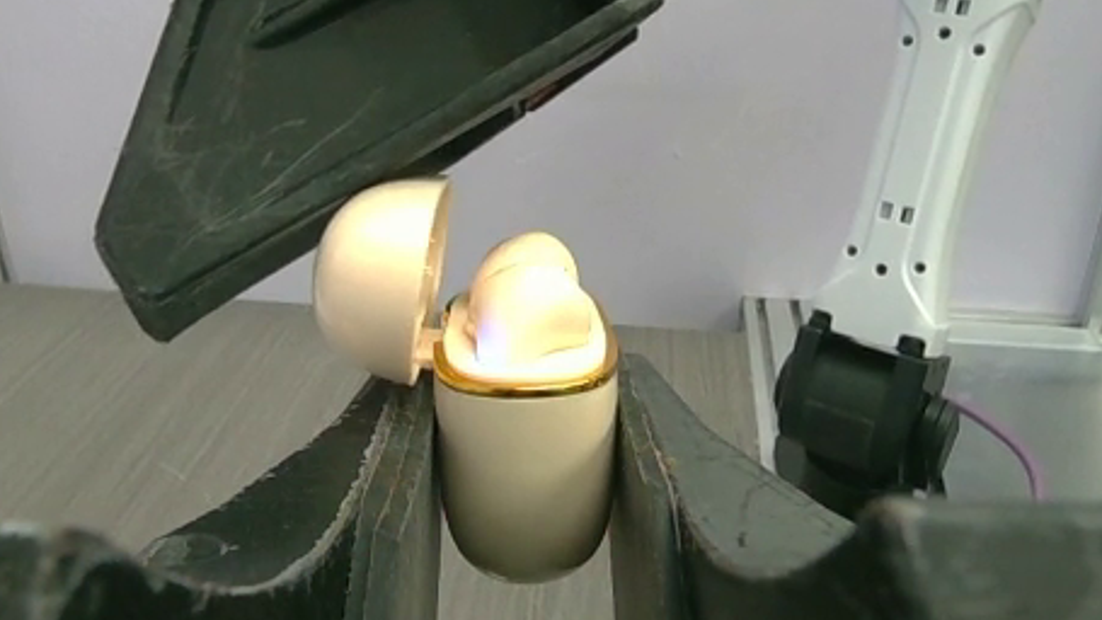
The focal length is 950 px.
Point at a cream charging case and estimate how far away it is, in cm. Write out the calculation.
Position in the image: (526, 427)
Endpoints: (379, 188), (600, 538)
Span in pixels = sqrt((600 - 379)**2 + (538 - 188)**2) = 414 px
True span ~ 5.1 cm
Depth = focal length * true span / span in pixels = 950 * 5.1 / 414 = 11.7 cm
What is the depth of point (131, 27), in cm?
79.9
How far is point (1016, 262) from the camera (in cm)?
79.1
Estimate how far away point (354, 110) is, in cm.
12.5
